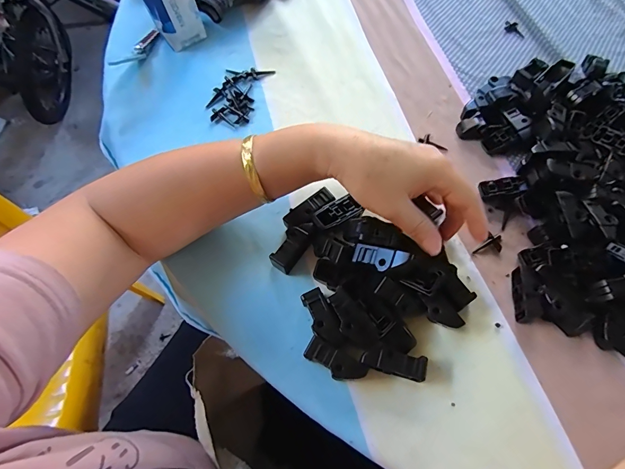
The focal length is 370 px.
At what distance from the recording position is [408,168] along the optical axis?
24.8cm

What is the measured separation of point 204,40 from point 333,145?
316mm

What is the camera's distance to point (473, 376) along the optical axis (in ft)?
0.907

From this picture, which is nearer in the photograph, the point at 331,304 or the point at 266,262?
the point at 331,304

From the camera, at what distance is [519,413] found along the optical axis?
26.3 cm

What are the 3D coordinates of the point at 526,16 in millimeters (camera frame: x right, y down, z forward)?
(283, -286, 463)

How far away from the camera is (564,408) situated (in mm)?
261

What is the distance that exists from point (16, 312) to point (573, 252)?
0.386 meters

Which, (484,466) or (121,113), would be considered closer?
(484,466)

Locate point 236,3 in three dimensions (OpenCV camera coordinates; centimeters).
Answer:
(-9.7, -29.7, 47.9)

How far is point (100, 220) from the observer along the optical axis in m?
0.291

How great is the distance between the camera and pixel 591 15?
18.21 inches

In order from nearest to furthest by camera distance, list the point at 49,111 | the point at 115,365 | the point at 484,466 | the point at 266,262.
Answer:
the point at 484,466 → the point at 266,262 → the point at 115,365 → the point at 49,111

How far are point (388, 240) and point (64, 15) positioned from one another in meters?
2.310

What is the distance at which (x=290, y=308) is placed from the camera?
0.315 meters

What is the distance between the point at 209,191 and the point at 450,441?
0.856 ft

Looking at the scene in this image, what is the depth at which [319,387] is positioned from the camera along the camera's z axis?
289mm

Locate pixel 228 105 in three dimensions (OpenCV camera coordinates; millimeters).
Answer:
(-91, -141, 408)

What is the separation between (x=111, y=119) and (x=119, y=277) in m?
0.211

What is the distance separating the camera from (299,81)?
0.424 m

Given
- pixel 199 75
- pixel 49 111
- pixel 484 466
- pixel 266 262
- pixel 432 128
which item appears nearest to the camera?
pixel 484 466

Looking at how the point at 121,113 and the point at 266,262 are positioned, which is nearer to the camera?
the point at 266,262

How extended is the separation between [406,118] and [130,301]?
1.070m
